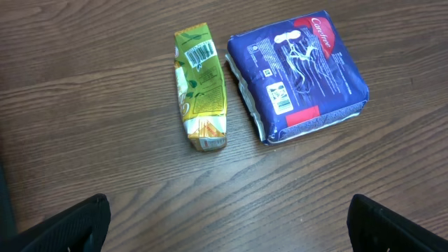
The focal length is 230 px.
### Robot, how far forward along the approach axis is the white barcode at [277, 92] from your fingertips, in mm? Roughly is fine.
The white barcode at [277, 92] is 158 mm ahead.

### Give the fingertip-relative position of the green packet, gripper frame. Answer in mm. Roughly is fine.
26 mm to the left, 14 mm up and 168 mm forward to reach the green packet.

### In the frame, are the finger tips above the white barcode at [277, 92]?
No.

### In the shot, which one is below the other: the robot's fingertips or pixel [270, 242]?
Pixel [270, 242] appears below the robot's fingertips in the shot.

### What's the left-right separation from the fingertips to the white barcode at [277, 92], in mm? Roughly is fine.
Probably 55 mm to the right.

